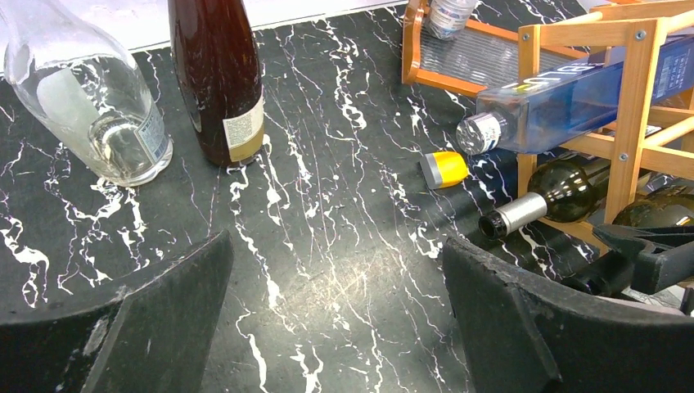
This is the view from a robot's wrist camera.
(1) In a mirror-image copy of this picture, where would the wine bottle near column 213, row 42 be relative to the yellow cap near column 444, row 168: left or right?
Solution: right
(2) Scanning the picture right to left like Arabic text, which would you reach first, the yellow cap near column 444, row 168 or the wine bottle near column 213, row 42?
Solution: the yellow cap
